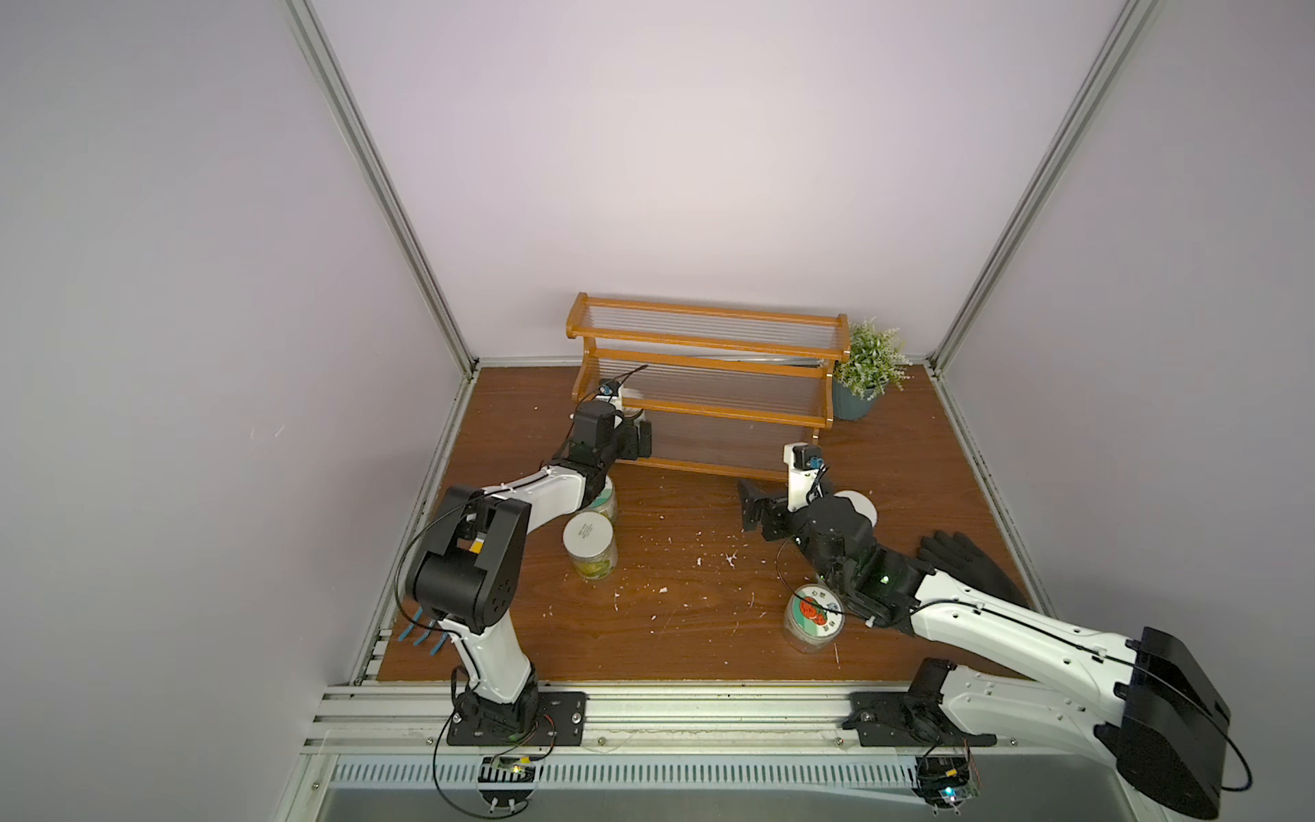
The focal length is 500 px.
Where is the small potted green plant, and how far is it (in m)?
(877, 365), 0.981 m
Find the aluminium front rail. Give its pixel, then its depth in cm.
(690, 724), 75.4 cm
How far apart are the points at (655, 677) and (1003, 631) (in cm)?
50.8
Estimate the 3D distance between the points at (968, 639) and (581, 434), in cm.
54.4
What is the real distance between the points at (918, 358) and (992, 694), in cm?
86.9
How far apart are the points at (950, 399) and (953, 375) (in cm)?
6.2
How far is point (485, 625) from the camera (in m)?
0.49
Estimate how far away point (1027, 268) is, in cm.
97.3
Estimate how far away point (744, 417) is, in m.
0.93
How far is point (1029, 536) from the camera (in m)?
0.98
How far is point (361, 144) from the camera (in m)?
0.84
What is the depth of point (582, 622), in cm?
84.2
